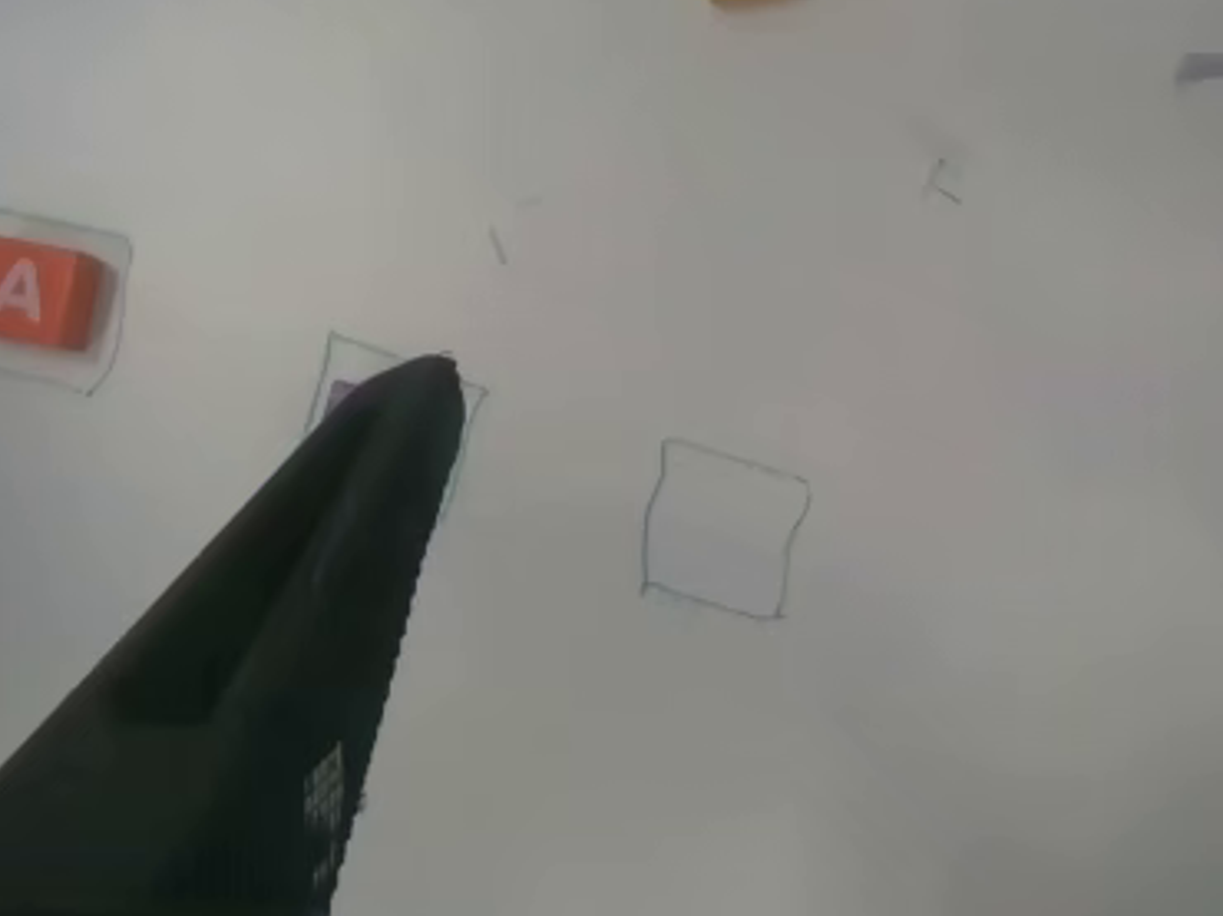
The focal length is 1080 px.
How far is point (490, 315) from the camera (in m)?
0.343
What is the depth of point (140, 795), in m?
0.070
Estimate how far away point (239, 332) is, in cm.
33.5
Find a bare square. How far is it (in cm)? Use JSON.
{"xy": [725, 530], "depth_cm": 34.8}
